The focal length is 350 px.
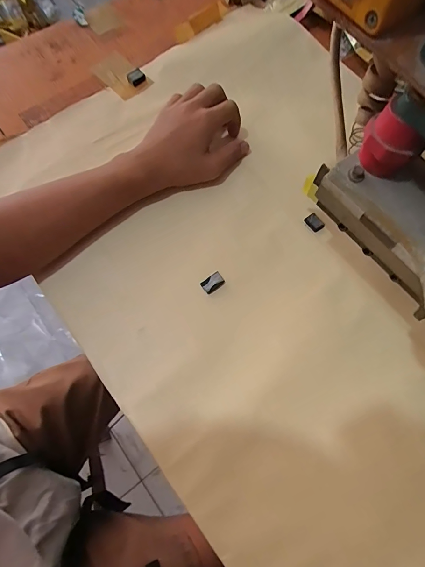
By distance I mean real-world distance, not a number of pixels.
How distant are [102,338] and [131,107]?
298mm

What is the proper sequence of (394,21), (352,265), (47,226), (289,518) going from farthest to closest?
(352,265), (47,226), (289,518), (394,21)

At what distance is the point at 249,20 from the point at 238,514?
0.602m

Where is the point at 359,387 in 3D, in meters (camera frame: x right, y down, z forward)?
(0.133, 0.094, 0.316)

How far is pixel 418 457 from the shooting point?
293 mm

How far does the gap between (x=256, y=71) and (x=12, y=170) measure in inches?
12.81

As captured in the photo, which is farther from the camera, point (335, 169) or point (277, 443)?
point (277, 443)

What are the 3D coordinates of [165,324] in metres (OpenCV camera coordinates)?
(-0.046, 0.039, 0.336)

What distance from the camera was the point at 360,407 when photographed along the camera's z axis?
1.013ft

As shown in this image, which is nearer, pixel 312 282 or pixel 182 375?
pixel 182 375

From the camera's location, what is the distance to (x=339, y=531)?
10.75 inches

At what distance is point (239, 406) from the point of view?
306mm

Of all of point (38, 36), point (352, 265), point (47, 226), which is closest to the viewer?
point (47, 226)

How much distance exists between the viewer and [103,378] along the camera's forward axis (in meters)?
0.316

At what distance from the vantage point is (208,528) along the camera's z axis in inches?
10.73

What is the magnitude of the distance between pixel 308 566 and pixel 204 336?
19.5cm

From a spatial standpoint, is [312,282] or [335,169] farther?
[312,282]

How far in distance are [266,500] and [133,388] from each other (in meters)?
0.143

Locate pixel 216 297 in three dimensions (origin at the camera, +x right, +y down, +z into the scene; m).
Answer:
(0.003, 0.013, 0.343)

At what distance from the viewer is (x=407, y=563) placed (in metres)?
0.264

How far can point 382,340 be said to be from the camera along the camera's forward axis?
33.4 centimetres

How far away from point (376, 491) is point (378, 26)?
12.62 inches

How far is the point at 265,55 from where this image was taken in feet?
1.496
